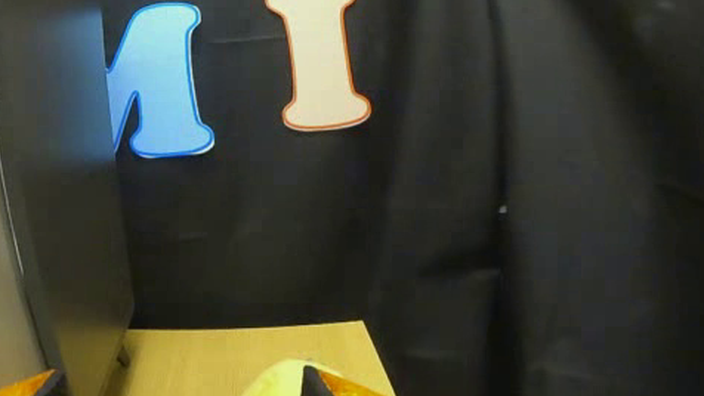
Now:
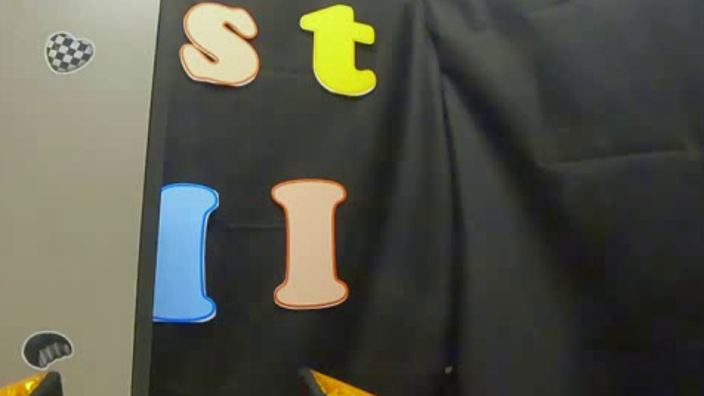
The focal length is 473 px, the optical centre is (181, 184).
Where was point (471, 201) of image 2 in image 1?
[508, 2]
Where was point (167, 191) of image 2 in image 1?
[139, 13]
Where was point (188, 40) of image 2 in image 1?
out of view
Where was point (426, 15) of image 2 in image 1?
out of view
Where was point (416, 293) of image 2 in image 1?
[454, 116]
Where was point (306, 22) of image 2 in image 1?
out of view
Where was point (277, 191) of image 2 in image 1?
out of view
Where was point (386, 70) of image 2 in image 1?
out of view
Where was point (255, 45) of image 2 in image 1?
out of view
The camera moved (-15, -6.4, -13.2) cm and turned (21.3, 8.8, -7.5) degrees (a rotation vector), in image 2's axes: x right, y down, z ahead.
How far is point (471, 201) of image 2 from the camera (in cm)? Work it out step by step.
In image 1: (508, 2)
Lens distortion: too large to triangulate
Depth ≈ 85.7 cm
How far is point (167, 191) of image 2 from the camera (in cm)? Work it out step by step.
In image 1: (139, 13)
Lens distortion: too large to triangulate
Depth ≈ 96.7 cm
